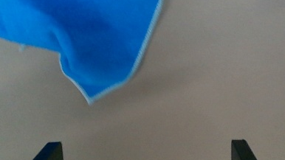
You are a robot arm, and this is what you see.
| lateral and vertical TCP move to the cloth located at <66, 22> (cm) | 11.0 to the left / 6.1 up |
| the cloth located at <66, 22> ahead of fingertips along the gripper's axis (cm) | 19.2 |
